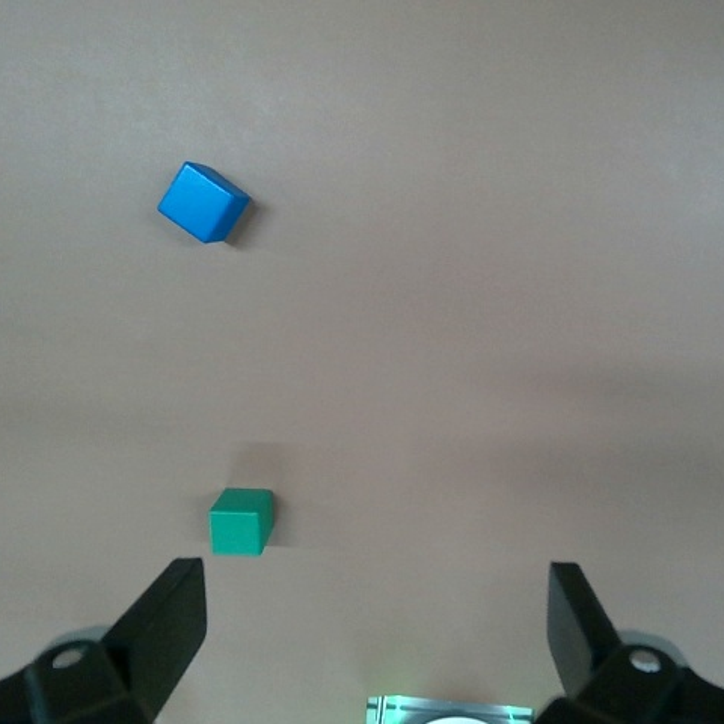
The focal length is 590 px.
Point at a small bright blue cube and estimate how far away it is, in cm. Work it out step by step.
Position in the image: (201, 202)
Edge pixels: (172, 181), (234, 223)
Size in the image = √((234 − 172)² + (223 − 181)²) = 75 px
Real size ≈ 6.1 cm
Depth = focal length × real size ÷ size in the image = 590 × 6.1 ÷ 75 = 48.0 cm
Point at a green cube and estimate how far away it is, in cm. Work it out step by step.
Position in the image: (242, 513)
Edge pixels: (241, 489), (241, 554)
Size in the image = 554 − 489 = 65 px
Real size ≈ 6.5 cm
Depth = focal length × real size ÷ size in the image = 590 × 6.5 ÷ 65 = 59.0 cm
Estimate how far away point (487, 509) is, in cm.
62.0
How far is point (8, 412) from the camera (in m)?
0.59
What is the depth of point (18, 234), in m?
0.54
